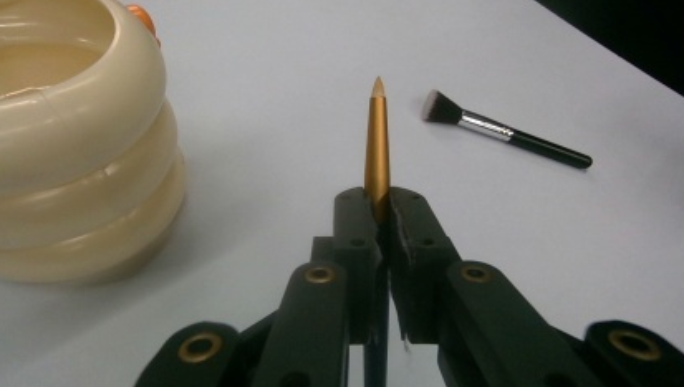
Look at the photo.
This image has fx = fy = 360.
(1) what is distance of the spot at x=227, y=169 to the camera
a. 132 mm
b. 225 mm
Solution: b
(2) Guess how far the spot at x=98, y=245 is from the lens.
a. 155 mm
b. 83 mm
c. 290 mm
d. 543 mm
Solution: a
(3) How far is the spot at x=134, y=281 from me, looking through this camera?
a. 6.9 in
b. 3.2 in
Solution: a
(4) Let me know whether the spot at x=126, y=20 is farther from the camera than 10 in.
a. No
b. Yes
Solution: a
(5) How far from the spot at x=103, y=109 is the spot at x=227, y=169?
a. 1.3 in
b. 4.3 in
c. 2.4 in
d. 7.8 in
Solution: b
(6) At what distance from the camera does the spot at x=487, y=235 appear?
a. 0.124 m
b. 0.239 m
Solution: b
